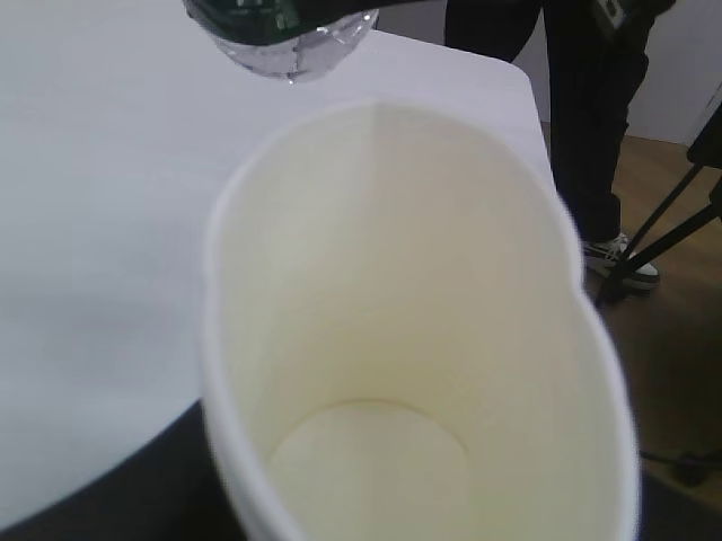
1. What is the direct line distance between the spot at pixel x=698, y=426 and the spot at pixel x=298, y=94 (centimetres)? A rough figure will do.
101 cm
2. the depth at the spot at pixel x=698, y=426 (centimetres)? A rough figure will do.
101 cm
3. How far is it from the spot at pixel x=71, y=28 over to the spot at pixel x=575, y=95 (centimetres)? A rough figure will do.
85 cm
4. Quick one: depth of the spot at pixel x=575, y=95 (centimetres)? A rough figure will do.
99 cm
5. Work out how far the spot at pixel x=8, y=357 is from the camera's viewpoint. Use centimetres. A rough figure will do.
20 cm
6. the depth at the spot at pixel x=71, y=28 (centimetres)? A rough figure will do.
38 cm
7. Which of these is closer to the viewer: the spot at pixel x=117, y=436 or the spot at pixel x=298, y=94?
the spot at pixel x=117, y=436
